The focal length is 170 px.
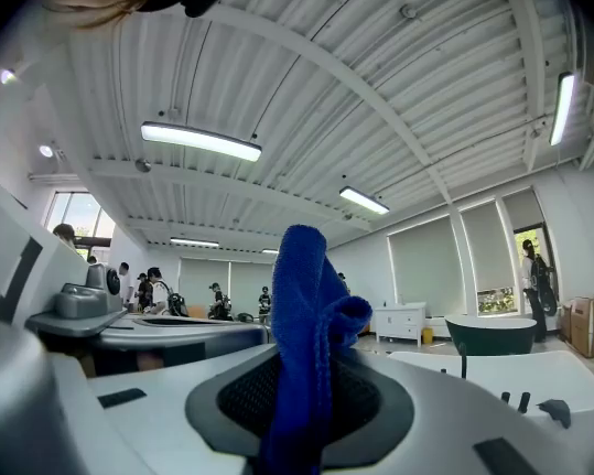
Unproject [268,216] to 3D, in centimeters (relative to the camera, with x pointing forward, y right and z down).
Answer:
(365.2, -62.3, -46.0)

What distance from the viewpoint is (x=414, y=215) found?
10.768 ft

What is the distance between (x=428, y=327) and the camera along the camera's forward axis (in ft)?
8.461

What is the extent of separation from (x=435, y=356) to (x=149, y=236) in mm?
5776

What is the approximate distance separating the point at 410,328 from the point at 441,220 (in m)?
2.361

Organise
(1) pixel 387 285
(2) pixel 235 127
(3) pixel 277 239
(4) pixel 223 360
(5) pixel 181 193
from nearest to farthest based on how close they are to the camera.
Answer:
(4) pixel 223 360 → (2) pixel 235 127 → (5) pixel 181 193 → (1) pixel 387 285 → (3) pixel 277 239

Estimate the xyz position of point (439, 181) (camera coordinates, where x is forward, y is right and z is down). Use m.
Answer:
(2.212, 2.268, -0.994)

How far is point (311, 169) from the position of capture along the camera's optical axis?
2370 millimetres

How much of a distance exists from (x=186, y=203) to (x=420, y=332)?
5041 mm

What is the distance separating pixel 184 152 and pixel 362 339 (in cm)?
474.0

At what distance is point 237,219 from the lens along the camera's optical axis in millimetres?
3659

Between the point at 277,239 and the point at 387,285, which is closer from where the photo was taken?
the point at 387,285

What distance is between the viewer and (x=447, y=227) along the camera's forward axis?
9.254 ft

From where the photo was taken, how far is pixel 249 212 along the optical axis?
341.0 centimetres

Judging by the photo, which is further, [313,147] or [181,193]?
[181,193]

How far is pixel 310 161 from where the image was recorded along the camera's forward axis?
222.0 cm

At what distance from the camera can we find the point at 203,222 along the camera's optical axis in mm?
3558

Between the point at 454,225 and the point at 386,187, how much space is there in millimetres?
1725

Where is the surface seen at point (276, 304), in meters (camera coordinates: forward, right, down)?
(0.091, -0.012, 0.038)

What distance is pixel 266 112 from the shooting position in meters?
1.553

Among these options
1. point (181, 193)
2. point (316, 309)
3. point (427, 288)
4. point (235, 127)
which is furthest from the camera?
point (427, 288)

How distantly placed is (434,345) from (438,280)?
1.331 metres

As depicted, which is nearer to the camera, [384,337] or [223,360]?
[223,360]
